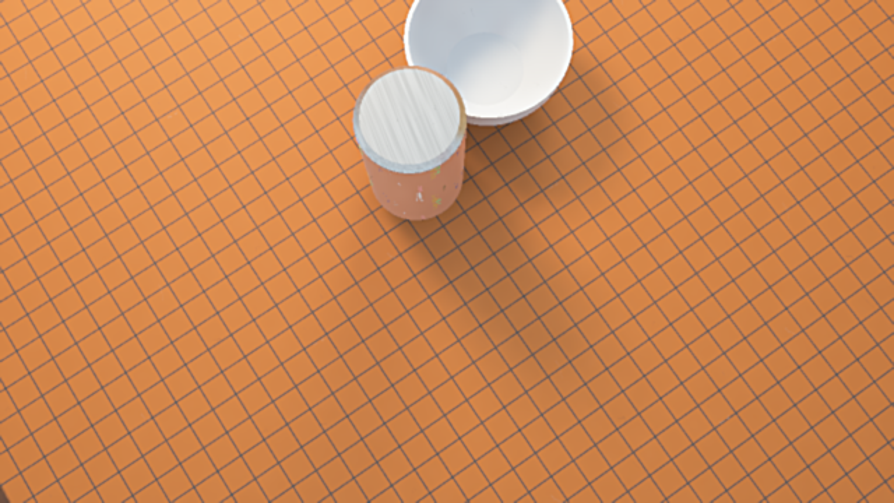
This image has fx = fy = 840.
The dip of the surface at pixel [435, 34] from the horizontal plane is 49°.
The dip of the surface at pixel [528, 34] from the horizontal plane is 45°.
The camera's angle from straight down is 12°.
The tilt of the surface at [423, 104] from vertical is 90°.
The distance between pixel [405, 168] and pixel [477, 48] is 18 cm.
